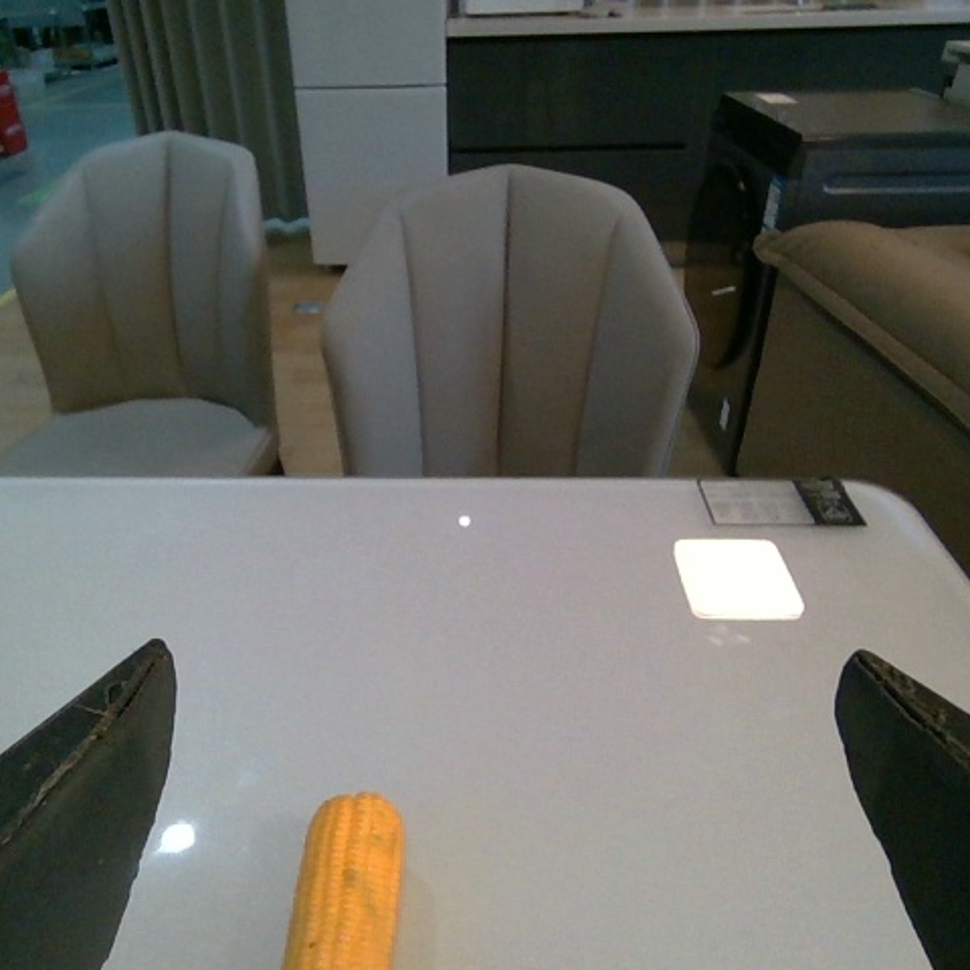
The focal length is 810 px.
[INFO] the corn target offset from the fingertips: left 0.051 m, down 0.272 m, forward 0.155 m
